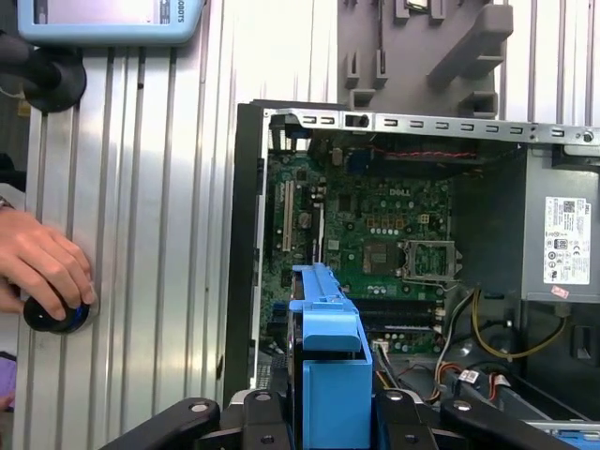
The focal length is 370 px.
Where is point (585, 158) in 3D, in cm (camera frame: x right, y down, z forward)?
(25.3, -6.2, 32.4)

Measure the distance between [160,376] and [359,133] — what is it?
15.22 inches

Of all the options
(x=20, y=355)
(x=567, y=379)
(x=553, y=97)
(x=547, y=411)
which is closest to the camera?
(x=547, y=411)

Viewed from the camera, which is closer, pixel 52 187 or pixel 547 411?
pixel 547 411

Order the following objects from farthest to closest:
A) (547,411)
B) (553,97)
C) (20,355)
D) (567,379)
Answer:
(553,97)
(20,355)
(567,379)
(547,411)

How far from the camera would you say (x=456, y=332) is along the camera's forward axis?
0.47 m

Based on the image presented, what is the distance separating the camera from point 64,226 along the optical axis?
47.4 cm

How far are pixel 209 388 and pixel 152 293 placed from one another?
0.14 m

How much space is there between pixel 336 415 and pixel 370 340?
353 mm

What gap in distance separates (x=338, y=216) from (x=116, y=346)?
12.92 inches

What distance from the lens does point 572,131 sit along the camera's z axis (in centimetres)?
31.9

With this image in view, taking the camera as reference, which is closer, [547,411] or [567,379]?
[547,411]

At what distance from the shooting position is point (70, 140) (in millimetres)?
476

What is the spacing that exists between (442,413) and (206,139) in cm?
44.0

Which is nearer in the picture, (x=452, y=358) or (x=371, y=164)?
(x=371, y=164)

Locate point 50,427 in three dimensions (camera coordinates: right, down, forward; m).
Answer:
(-0.315, 0.251, 0.467)

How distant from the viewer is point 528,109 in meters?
0.50

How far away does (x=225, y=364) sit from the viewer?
30.1cm

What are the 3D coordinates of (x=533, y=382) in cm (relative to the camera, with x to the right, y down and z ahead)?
(28.7, 18.7, 44.6)

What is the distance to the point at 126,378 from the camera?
475 mm

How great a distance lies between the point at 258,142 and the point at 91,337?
35.3 centimetres

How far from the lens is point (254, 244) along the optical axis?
1.007ft

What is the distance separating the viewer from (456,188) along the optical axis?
46.8 centimetres
